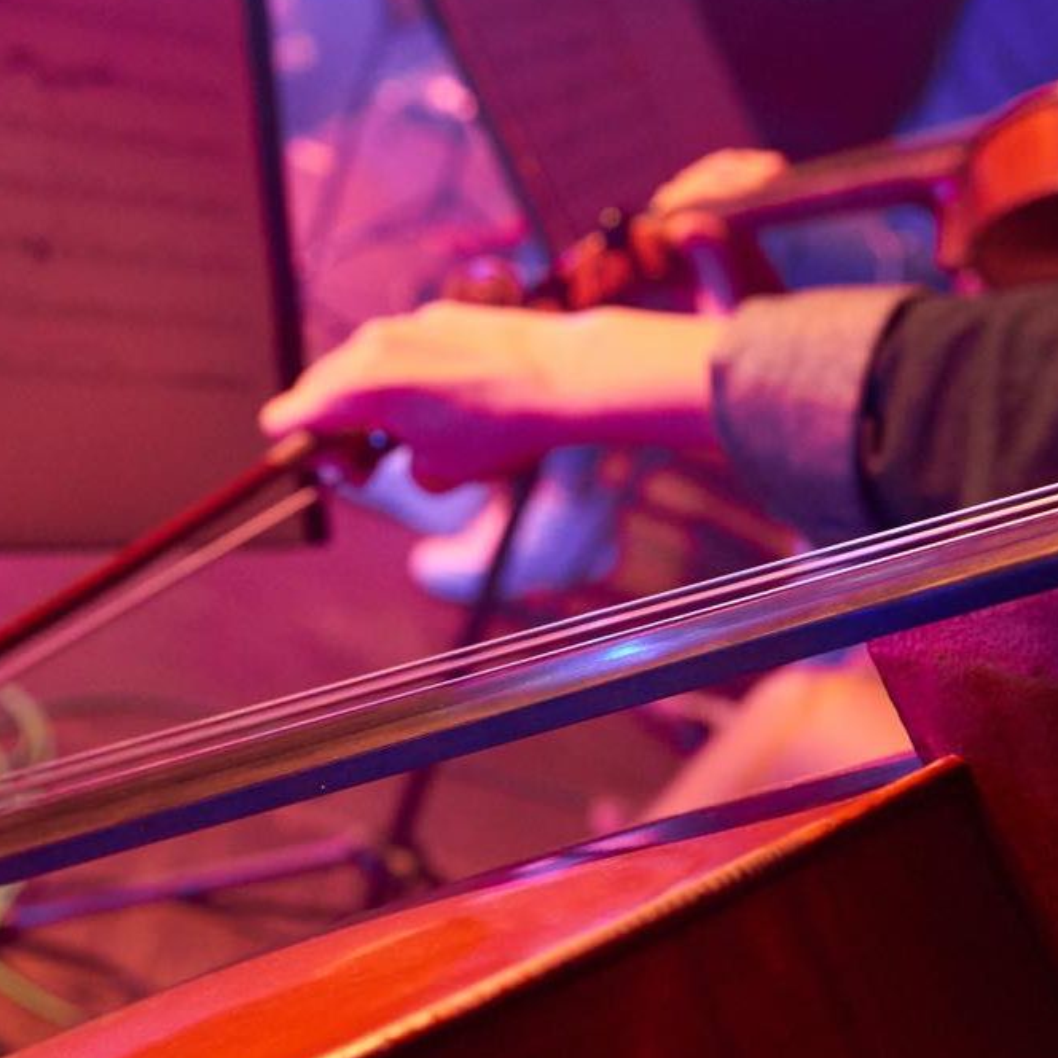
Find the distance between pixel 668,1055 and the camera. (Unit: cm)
35.2 centimeters

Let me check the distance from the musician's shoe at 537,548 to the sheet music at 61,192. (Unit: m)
0.700 meters

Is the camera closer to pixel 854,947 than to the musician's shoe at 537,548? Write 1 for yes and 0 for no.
1

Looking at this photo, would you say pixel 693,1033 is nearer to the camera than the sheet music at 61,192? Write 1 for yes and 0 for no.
1

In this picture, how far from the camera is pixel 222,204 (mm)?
792 millimeters

